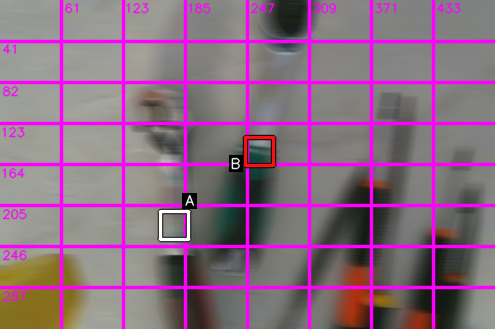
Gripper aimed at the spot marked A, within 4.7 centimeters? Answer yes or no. No.
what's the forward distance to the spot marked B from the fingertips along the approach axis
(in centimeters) 11.6 centimeters.
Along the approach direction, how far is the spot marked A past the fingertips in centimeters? 9.4 centimeters.
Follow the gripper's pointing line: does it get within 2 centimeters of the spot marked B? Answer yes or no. No.
